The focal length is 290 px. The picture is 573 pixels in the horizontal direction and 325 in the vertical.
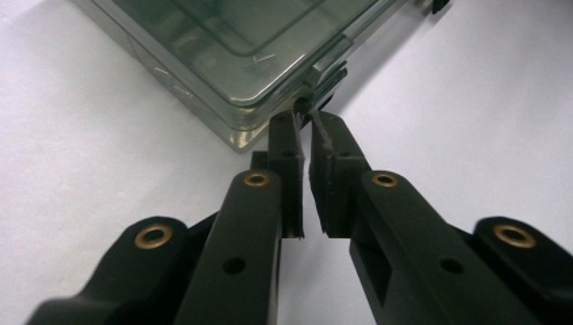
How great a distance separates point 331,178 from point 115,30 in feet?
0.36

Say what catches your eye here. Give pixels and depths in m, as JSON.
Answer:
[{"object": "box", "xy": [223, 41], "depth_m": 0.096}]

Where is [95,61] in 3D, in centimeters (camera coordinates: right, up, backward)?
(-8.7, 4.6, -13.3)

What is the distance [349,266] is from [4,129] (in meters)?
0.15

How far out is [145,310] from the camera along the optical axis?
0.05 m

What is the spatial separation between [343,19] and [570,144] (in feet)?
0.51

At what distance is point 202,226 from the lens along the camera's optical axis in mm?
74

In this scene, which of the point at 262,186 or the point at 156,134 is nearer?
the point at 262,186

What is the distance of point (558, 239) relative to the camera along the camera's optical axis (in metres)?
0.14

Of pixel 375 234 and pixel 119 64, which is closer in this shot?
pixel 375 234

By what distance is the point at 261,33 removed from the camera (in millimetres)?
99

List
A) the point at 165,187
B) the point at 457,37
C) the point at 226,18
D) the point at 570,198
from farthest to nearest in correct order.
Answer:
1. the point at 457,37
2. the point at 570,198
3. the point at 165,187
4. the point at 226,18

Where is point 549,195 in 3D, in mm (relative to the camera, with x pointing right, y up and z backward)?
(134, -17, -148)

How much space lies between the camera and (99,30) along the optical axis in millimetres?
138

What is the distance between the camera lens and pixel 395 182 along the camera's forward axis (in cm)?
7.9

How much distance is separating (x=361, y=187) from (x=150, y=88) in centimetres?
10.6

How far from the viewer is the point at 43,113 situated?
121mm

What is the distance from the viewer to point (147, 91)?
13.2 cm
